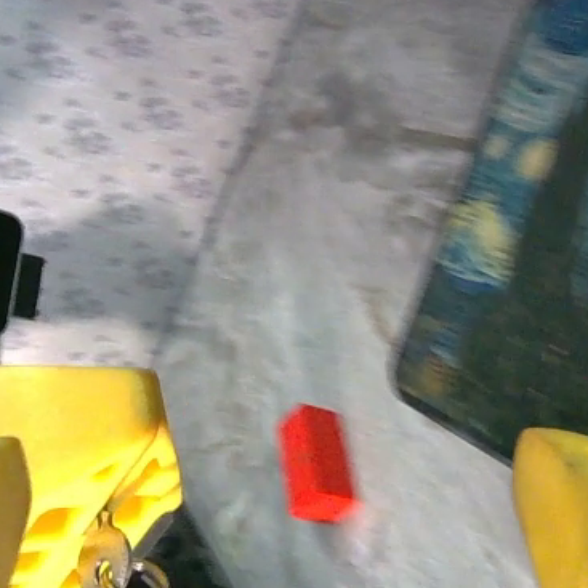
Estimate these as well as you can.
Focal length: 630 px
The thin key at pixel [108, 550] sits 0.064 m from the gripper's fingertips.
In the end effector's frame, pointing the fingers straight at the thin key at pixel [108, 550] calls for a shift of 0.035 m to the left and 0.049 m down.
